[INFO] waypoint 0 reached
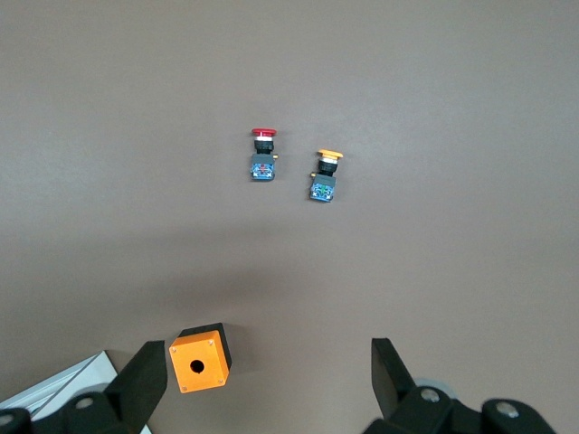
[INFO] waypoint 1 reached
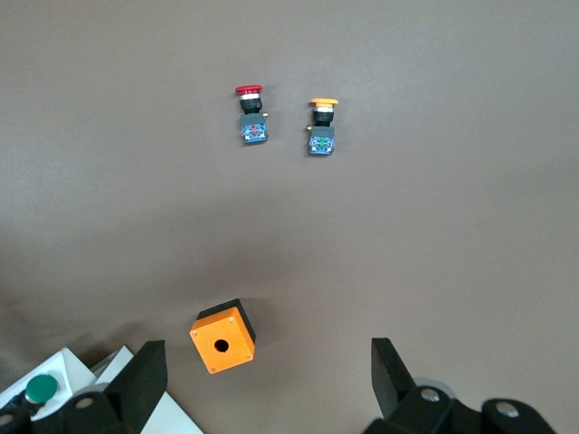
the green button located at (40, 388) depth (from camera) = 449 millimetres
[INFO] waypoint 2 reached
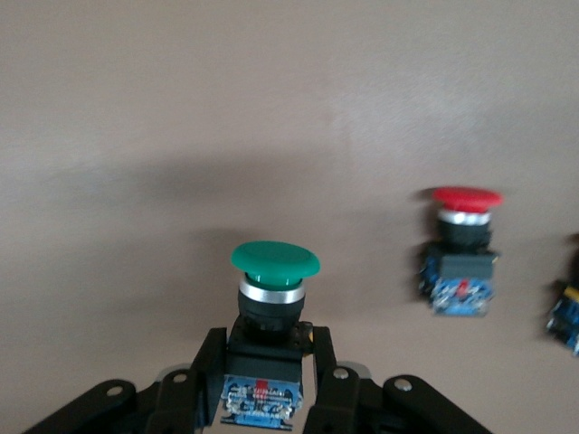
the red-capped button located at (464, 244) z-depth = 213 millimetres
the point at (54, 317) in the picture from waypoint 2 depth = 254 millimetres
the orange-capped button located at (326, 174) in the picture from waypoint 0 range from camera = 541 millimetres
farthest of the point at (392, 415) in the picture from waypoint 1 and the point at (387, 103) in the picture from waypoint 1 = the point at (387, 103) in the picture from waypoint 1
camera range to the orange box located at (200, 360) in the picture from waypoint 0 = 534 millimetres
